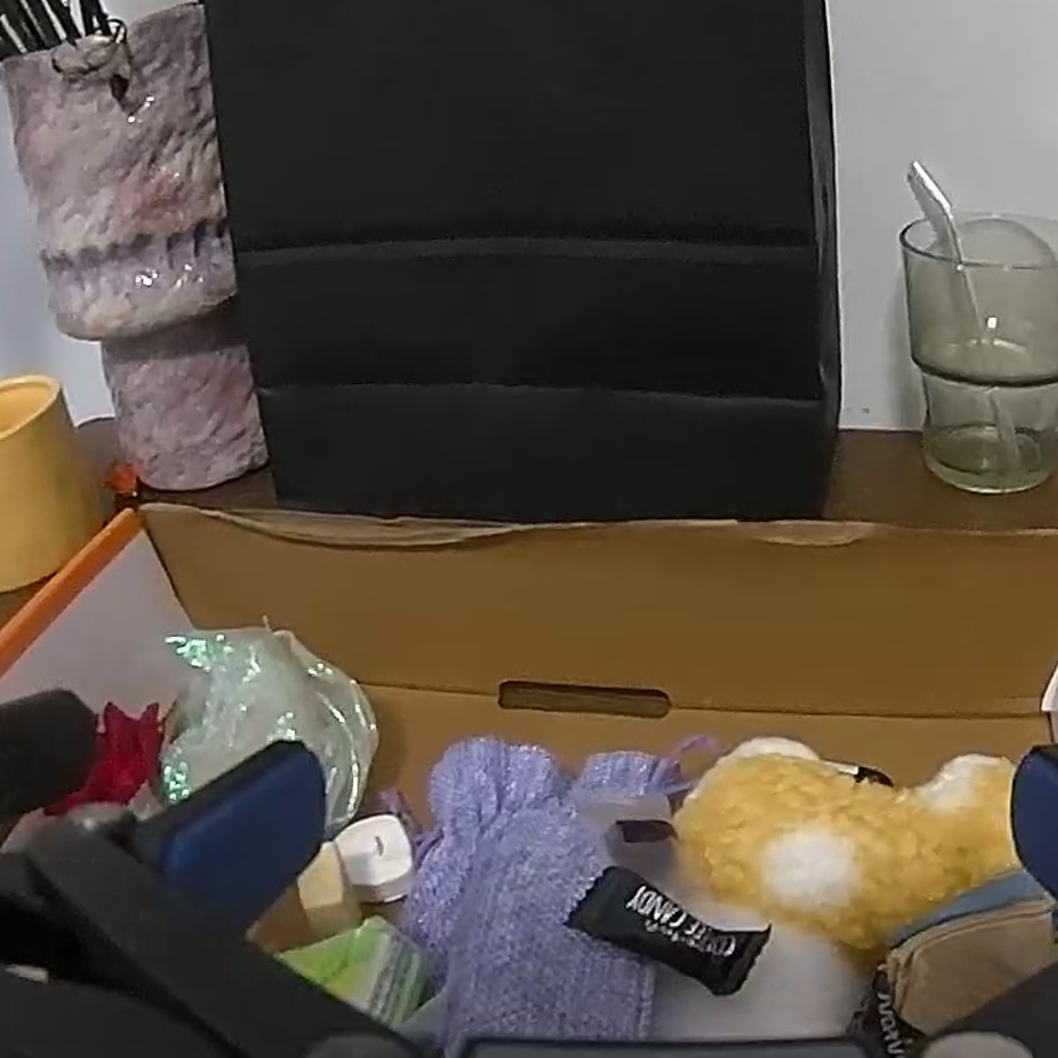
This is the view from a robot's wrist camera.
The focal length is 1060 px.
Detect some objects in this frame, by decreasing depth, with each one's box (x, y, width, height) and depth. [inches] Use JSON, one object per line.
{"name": "marbled flower vase", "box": [0, 4, 267, 487], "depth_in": 16.4}
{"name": "yellow plush toy", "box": [674, 739, 346, 221], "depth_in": 8.8}
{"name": "black candy wrapper", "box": [566, 865, 204, 131], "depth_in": 8.1}

